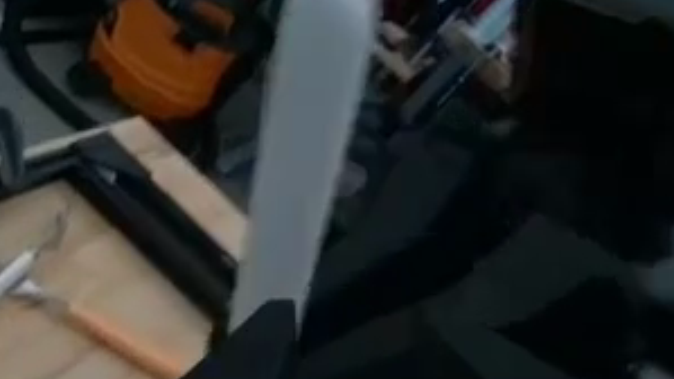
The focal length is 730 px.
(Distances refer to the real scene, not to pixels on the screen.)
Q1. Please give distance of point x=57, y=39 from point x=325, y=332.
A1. 286.5 centimetres

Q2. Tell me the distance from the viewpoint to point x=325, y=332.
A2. 16.9 centimetres

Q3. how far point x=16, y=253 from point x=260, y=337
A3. 48.0 centimetres

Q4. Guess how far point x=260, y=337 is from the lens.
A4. 8.8 centimetres

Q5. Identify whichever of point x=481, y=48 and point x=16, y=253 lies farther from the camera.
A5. Point x=481, y=48

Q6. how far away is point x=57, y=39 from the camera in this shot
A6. 275.6 centimetres

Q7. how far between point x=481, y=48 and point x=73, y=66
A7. 145.1 centimetres

